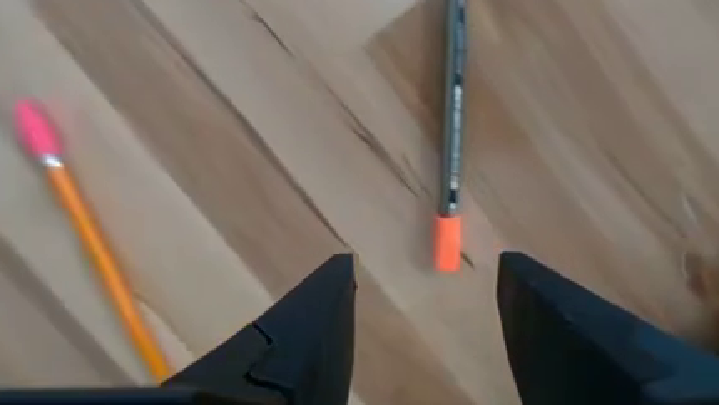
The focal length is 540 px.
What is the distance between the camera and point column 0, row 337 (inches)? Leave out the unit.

10.9

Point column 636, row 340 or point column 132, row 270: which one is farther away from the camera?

point column 132, row 270

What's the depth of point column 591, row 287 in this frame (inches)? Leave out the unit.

8.8

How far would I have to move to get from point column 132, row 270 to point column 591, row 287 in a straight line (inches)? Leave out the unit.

8.0

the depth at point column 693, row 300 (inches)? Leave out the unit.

8.6

